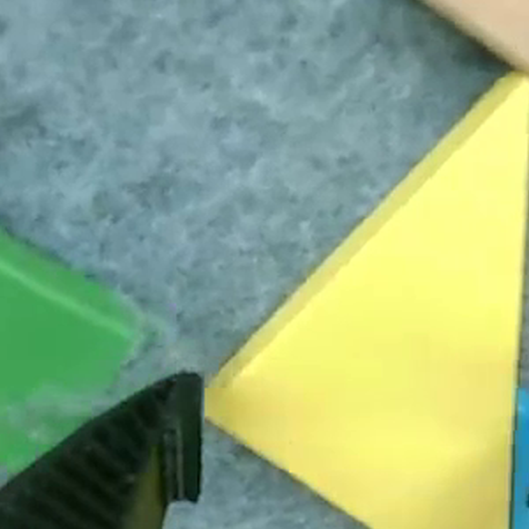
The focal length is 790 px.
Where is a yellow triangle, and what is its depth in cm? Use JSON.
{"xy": [371, 388], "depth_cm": 11.9}
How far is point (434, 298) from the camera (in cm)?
11.3
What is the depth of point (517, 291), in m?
0.112
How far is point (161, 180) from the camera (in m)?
0.117
